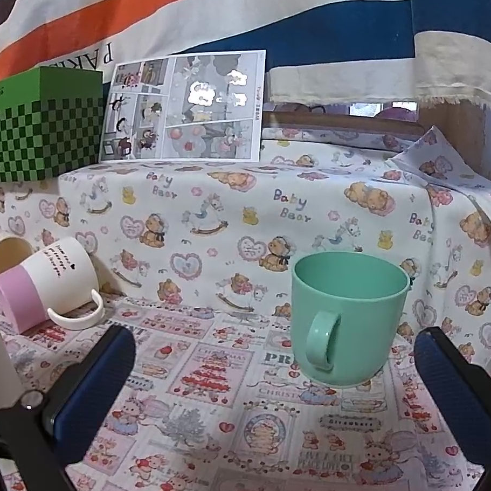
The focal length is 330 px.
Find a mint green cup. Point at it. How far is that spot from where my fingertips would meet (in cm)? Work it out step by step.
Where the fingertips would meet: pixel (278, 324), depth ≈ 12.9 cm
Mint green cup: pixel (348, 319), depth ≈ 20.9 cm
Ahead = object depth - fingertip depth = 20.9 - 12.9 = 8.0 cm
Right of the fingertips ≈ 4.6 cm
Down from the fingertips ≈ 2.1 cm
Straight-line distance = √(ahead² + right² + down²) = √(8.0² + 4.6² + 2.1²) = 9.5 cm
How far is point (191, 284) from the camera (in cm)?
34.7
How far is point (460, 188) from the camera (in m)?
0.293
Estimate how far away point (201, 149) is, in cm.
39.7
